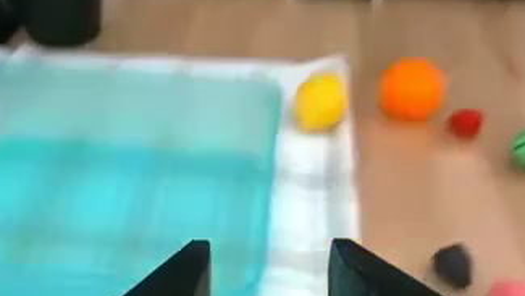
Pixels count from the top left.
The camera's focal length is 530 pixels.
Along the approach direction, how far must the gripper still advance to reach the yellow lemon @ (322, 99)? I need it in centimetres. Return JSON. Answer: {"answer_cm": 32.5}
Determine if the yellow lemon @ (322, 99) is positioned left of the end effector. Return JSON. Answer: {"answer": false}
